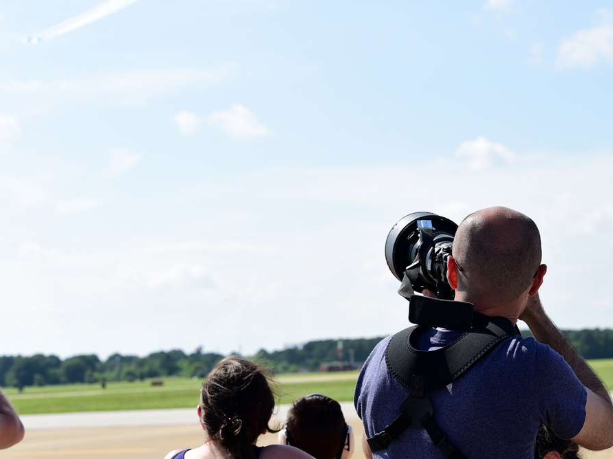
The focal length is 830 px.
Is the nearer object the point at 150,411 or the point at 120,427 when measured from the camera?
the point at 120,427

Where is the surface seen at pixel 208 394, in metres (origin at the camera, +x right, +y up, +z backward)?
(-0.40, -0.67, -3.34)

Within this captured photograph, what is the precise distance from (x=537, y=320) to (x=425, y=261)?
0.58 meters

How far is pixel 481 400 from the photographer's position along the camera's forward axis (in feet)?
9.22

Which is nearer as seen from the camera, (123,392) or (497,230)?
(497,230)

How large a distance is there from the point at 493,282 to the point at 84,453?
17572 millimetres

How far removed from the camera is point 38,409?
4402 cm

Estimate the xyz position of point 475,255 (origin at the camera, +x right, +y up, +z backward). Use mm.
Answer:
(591, -90, -2918)

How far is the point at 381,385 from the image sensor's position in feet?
10.2

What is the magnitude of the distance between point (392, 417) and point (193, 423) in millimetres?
23661

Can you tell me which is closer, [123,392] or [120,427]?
[120,427]

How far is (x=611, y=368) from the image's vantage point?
7338 centimetres

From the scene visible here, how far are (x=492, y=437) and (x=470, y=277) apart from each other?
0.55 m

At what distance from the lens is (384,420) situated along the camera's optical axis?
3.08 m

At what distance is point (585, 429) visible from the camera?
111 inches

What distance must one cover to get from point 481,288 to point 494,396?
0.39 meters

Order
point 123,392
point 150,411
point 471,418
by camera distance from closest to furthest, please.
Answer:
point 471,418
point 150,411
point 123,392

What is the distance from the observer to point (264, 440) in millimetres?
18226

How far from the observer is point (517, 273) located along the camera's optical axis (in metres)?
2.91

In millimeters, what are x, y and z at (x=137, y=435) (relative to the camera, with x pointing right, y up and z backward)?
(-4607, -5610, -22582)

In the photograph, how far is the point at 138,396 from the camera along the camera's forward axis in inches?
2236

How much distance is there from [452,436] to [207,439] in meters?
1.02

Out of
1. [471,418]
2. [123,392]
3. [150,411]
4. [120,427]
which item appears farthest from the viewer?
[123,392]
